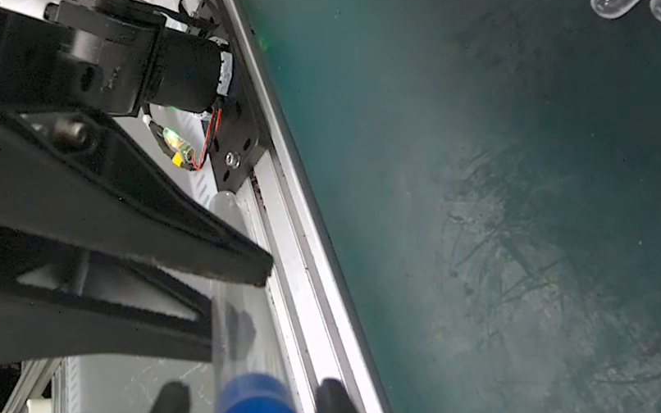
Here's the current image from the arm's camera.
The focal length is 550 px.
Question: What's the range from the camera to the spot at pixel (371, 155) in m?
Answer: 0.329m

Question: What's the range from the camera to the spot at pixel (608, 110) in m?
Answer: 0.233m

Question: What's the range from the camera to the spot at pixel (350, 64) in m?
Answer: 0.351m

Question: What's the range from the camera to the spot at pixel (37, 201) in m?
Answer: 0.111m

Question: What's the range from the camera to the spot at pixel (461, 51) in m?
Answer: 0.287m

